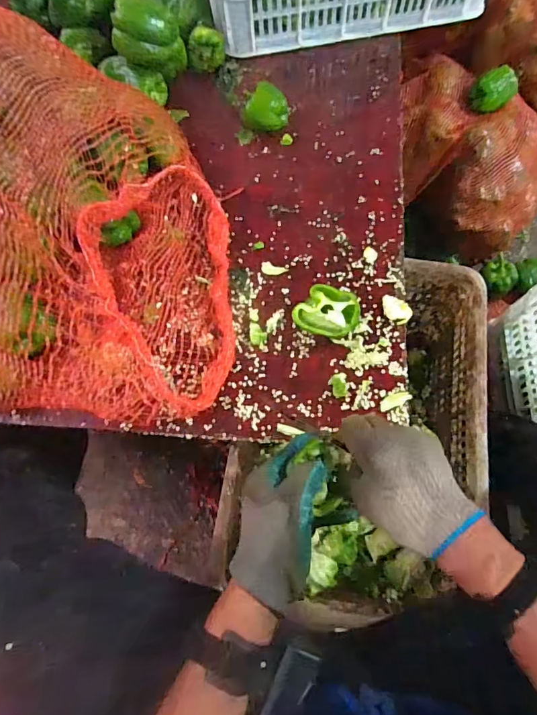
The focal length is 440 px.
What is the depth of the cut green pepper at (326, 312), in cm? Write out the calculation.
Edges: (291, 312), (360, 312)
Physical span ≈ 9.0 cm
Span in pixels = 360 − 291 = 69 px
Depth = focal length × physical span / span in pixels = 440 × 9.0 / 69 = 57.4 cm
